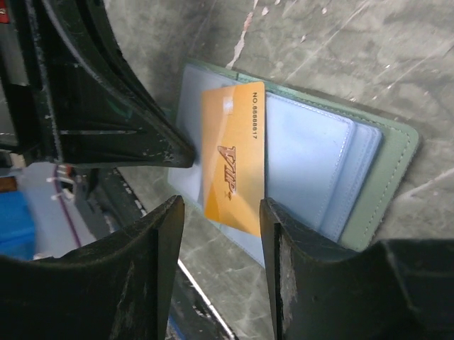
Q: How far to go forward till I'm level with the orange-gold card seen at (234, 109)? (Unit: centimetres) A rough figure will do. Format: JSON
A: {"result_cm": 5}
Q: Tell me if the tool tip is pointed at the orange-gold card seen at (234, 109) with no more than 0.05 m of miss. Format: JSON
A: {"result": true}
